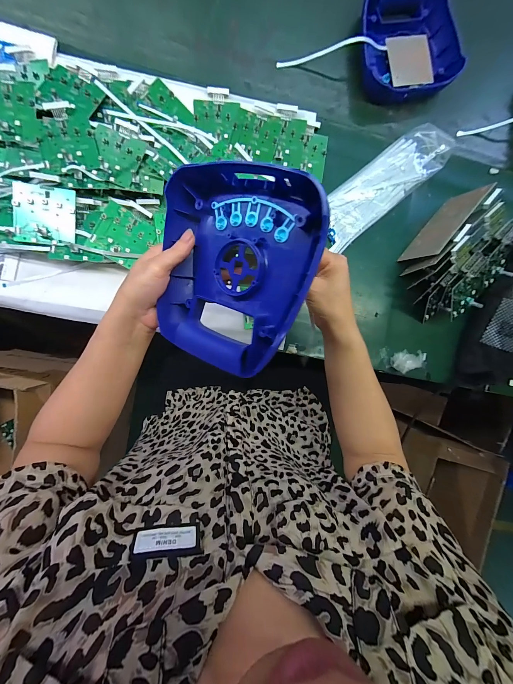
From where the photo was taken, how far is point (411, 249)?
1.531 feet

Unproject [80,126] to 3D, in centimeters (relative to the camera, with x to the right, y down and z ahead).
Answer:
(-25.4, -31.1, 38.4)

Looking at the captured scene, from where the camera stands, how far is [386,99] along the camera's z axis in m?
0.47

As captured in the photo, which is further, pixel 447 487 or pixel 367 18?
pixel 447 487

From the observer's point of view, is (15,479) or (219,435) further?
(219,435)

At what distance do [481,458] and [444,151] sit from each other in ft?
3.24

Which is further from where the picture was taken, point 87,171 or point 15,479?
point 87,171

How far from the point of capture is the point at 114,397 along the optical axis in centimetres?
31.8

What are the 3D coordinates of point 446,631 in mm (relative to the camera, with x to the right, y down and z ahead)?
(121, 184, 169)

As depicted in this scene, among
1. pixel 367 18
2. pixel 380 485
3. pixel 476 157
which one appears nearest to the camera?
pixel 380 485

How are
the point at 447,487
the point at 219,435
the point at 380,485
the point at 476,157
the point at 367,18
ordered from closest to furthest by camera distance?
the point at 380,485 < the point at 219,435 < the point at 367,18 < the point at 476,157 < the point at 447,487

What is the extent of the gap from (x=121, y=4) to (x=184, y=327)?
57.6 centimetres

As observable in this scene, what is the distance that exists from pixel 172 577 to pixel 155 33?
2.386ft

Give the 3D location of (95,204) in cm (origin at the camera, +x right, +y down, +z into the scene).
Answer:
(-24.3, -20.8, 40.1)

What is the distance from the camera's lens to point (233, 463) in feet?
0.97

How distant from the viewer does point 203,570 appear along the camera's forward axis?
0.18 metres

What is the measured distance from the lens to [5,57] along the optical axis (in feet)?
1.29

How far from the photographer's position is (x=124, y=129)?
402 mm

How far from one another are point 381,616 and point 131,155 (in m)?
0.57

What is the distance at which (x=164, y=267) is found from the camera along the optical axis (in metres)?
0.27

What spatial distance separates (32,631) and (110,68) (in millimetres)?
644

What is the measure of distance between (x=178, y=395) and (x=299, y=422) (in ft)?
0.77

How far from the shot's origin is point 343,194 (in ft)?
1.49
